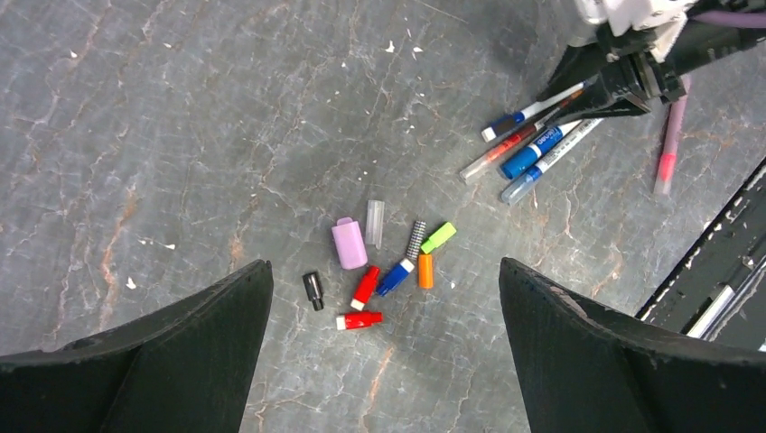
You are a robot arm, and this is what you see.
From the wrist camera, does the blue pen at x=530, y=153 show up left or right of the gripper?
(A) left
(B) right
(B)

Is the purple pen at x=666, y=169 still farther away than 40 centimetres along the line the tool tip is pointing?
(A) Yes
(B) No
(B)

teleop check: sideways distance from claw to the purple pen at x=666, y=169?
(A) 27 centimetres to the right
(B) 27 centimetres to the left
(A)

would 10 centimetres of forward travel leave the gripper short of the blue pen at x=530, y=153
(A) No
(B) Yes
(B)

